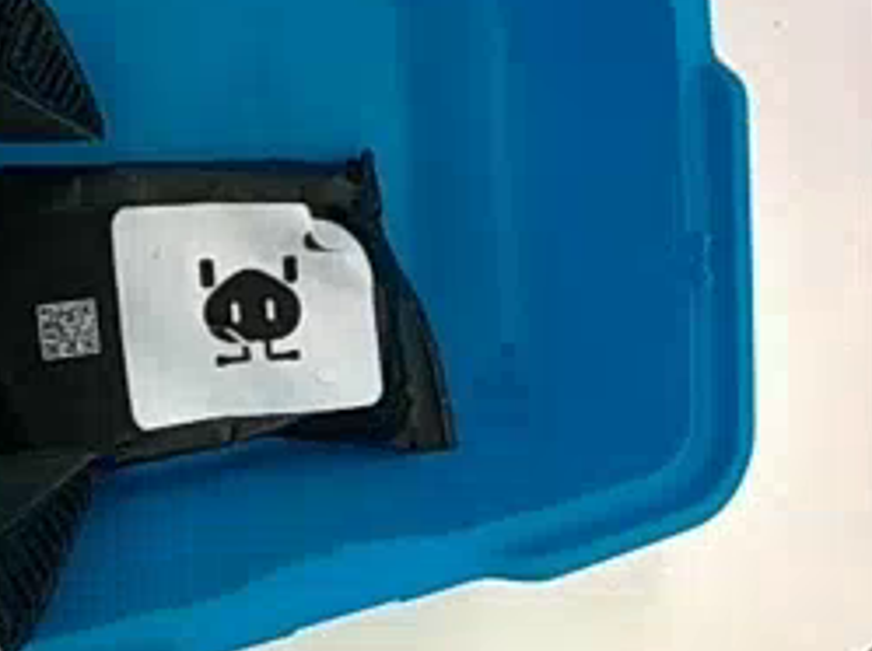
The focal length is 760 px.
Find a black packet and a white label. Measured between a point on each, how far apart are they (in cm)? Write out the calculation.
Black packet: at (12, 218), depth ≈ 17.6 cm
White label: at (243, 274), depth ≈ 19.4 cm
Gap across the image ≈ 5.2 cm
Depth gap = 19.4 - 17.6 = 1.8 cm
Total distance = √(gap across the image² + depth gap²) = √(5.2² + 1.8²) = 5.5 cm
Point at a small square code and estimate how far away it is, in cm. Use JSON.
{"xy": [68, 320], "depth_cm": 18.2}
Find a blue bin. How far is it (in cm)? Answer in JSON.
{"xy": [464, 33], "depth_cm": 24.5}
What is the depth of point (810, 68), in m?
0.32
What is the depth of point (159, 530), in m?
0.18
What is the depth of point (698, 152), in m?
0.20
